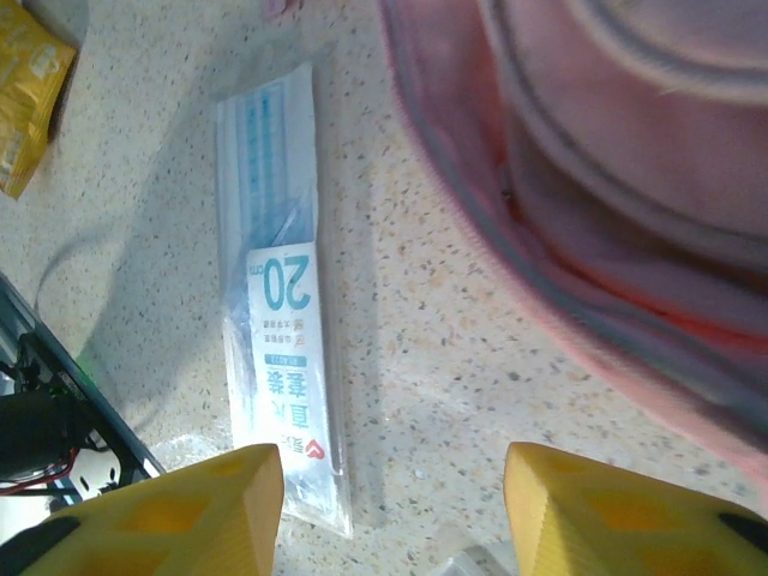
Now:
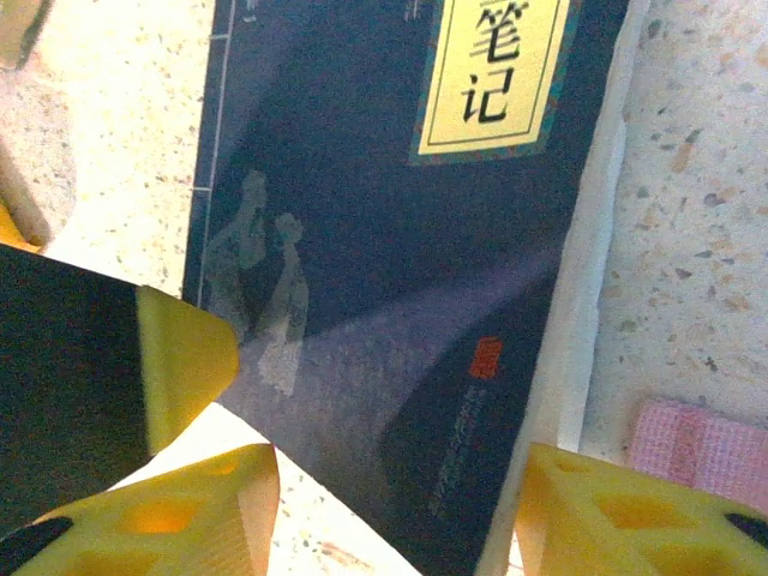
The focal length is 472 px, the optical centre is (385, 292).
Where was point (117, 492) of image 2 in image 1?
on the gripper
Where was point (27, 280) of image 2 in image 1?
out of view
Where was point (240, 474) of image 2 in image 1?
on the gripper
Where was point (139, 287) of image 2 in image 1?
out of view
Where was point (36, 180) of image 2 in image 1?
[68, 20]
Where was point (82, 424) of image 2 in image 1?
out of view
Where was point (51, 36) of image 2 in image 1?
out of view
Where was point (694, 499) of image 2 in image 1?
on the gripper
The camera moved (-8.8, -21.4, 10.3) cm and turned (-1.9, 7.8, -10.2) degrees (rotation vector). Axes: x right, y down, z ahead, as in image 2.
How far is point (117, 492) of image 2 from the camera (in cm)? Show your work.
Match in image 1: it moves with the camera, so can't triangulate
Estimated depth ≈ 7.0 cm
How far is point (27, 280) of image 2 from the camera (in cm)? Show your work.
Match in image 1: out of view, so can't triangulate
Estimated depth ≈ 8.2 cm
